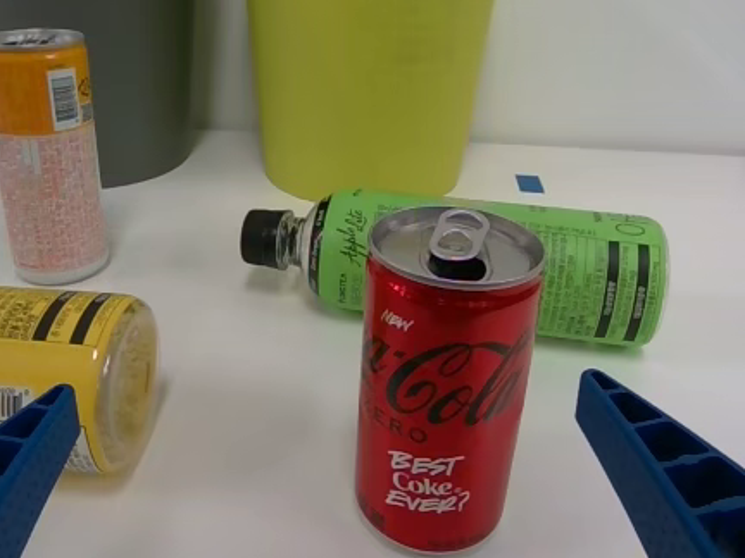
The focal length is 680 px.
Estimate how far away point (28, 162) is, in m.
0.341
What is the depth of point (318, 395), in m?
0.297
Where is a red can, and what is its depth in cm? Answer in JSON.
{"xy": [450, 321], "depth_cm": 18.4}
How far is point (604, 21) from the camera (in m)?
0.584
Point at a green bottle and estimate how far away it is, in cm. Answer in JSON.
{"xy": [594, 274], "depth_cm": 30.6}
